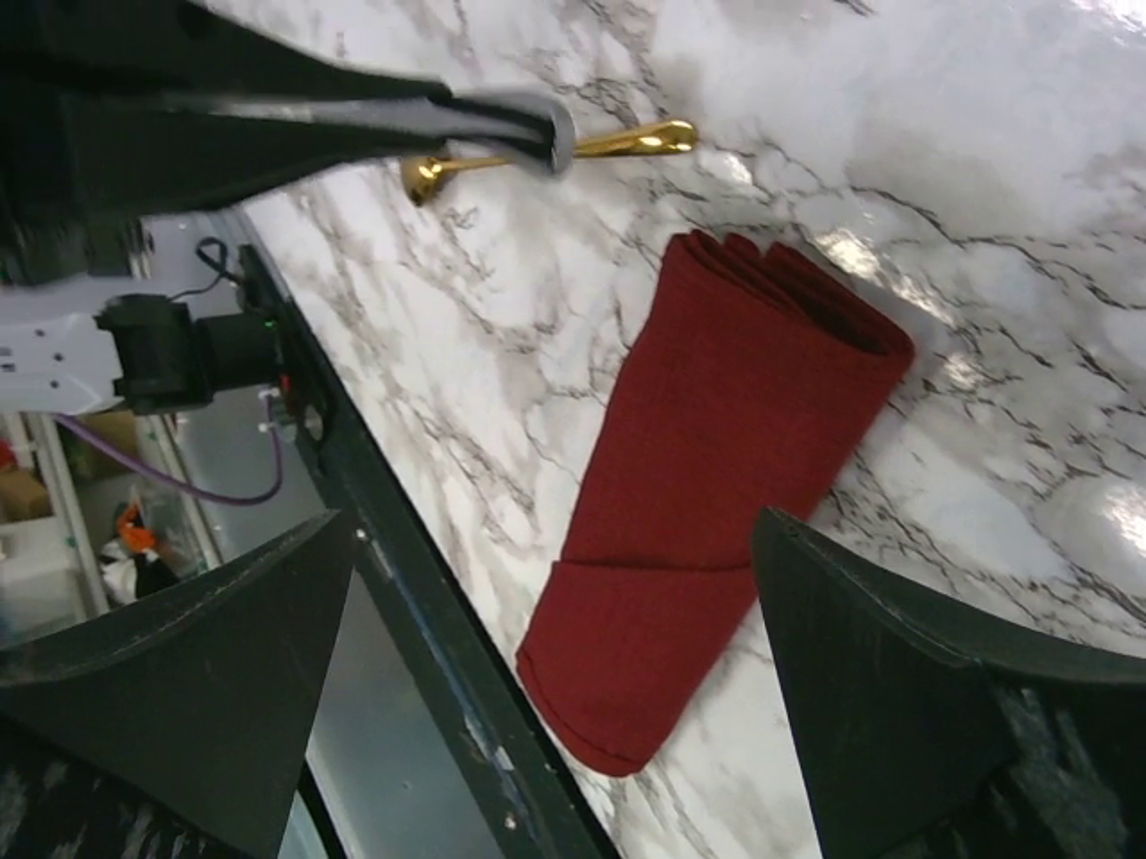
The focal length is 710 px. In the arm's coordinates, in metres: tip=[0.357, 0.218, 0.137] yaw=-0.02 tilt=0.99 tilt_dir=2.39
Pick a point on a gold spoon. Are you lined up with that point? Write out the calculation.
Gold spoon: at (674, 135)
Where the gripper would land if lowered straight down: (794, 438)
Gap right in the picture ≈ -0.070 m
Gap up in the picture ≈ 0.093 m
Picture right, in the arm's axes = (cos(yaw), sin(yaw)) = (cos(-0.02), sin(-0.02)) = (1.000, -0.020)
Picture up, in the arm's axes = (-sin(yaw), cos(yaw)) = (0.020, 1.000)
Move = gap right · picture right + gap up · picture up = -0.070 · (1.000, -0.020) + 0.093 · (0.020, 1.000) = (-0.068, 0.094) m
Goal = tip + move = (0.357, 0.218) + (-0.068, 0.094) = (0.289, 0.312) m
Distance to move = √((-0.068)² + 0.094²) = 0.116 m
Lined up (within 0.02 m)? 0.116 ≥ 0.02, so no
